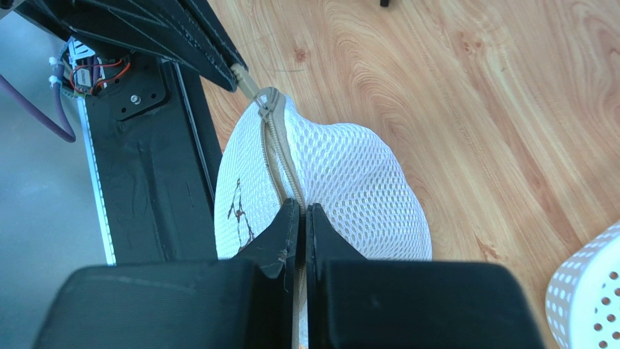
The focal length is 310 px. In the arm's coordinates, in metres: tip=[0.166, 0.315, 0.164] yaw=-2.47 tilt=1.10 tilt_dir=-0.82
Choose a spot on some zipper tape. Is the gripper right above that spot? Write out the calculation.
Zipper tape: at (280, 156)
Going straight down, the gripper lands at: (334, 225)
Offset right in the picture ≈ -0.009 m
Offset up in the picture ≈ 0.022 m
Picture right, in the arm's axes = (cos(yaw), sin(yaw)) = (cos(-2.47), sin(-2.47)) = (-0.783, -0.622)
Picture up, in the arm's axes = (-sin(yaw), cos(yaw)) = (0.622, -0.783)
Move = offset right × picture right + offset up × picture up = -0.009 × (-0.783, -0.622) + 0.022 × (0.622, -0.783) = (0.021, -0.012) m
Target = tip + move = (0.166, 0.315) + (0.021, -0.012) = (0.187, 0.303) m
Length of the move = √(0.021² + (-0.012)²) = 0.024 m
Lined up (within 0.02 m)? 0.024 ≥ 0.02, so no
